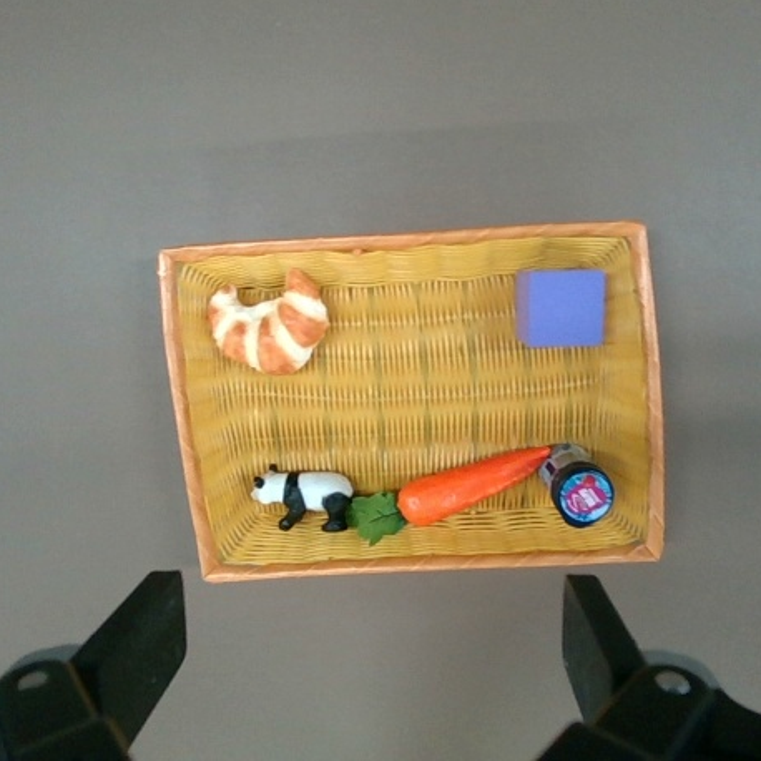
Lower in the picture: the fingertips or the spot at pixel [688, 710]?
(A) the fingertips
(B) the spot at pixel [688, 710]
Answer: (B) the spot at pixel [688, 710]
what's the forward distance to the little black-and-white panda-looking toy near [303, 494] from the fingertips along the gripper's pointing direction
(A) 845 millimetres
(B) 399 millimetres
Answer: (B) 399 millimetres
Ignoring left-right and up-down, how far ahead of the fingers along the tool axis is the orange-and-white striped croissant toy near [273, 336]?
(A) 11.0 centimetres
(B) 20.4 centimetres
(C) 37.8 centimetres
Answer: (C) 37.8 centimetres
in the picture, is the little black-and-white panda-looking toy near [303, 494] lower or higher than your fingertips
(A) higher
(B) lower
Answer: (A) higher
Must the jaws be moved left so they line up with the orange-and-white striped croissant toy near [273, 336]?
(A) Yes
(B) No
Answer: (A) Yes
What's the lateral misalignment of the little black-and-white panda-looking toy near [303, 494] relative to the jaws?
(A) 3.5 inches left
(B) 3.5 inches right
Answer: (A) 3.5 inches left
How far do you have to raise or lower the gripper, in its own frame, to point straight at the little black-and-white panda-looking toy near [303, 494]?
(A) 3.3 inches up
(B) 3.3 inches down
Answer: (B) 3.3 inches down
